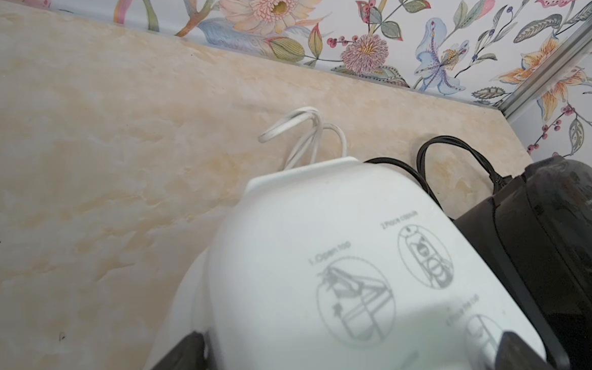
Find the distance between the white coffee machine seen at (344, 286) and the camera. Use centimetres. Digits only.
=> 9.1
Quick one: depth of pixel (21, 101) in centimetres? Digits only.
=> 35.1
Which is at less depth: pixel (74, 18) or pixel (50, 230)?
=> pixel (50, 230)
How far from the white coffee machine seen at (344, 286) is pixel (284, 83) in centimetres? Digits only.
=> 44.4
Pixel (33, 191) and pixel (441, 288): which is further from the camera?
=> pixel (33, 191)
